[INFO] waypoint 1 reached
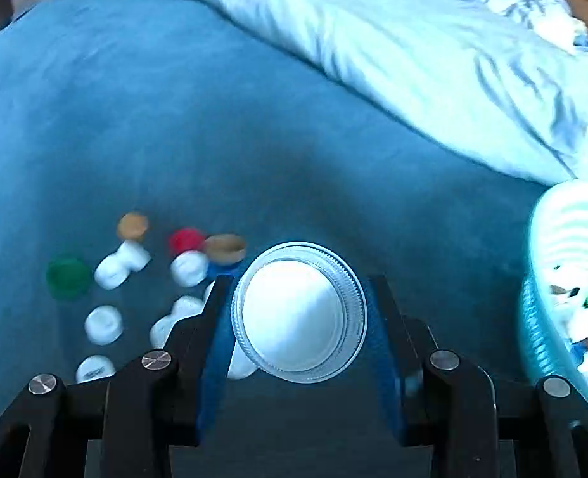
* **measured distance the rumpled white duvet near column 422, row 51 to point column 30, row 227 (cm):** 68.0
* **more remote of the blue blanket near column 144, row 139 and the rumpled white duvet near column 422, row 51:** rumpled white duvet
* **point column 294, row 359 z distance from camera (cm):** 11.0
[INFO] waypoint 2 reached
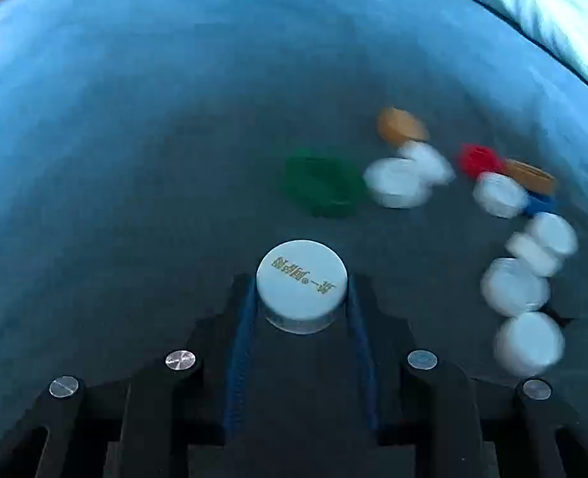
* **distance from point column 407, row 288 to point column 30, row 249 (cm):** 18.0
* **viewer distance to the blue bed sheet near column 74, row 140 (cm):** 20.0
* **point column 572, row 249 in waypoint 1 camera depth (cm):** 39.8
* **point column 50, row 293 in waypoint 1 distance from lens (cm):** 30.8
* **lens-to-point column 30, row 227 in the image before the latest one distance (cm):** 35.0
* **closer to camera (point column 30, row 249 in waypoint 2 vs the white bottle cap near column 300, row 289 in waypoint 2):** white bottle cap near column 300, row 289 in waypoint 2
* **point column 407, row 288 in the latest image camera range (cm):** 17.7
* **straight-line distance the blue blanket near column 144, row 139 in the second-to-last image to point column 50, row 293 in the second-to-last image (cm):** 25.0
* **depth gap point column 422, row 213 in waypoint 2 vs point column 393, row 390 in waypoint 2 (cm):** 13.1
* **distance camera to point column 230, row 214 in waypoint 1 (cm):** 41.0
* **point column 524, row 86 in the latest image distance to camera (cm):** 35.9
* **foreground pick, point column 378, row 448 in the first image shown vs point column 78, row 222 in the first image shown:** point column 378, row 448 in the first image shown
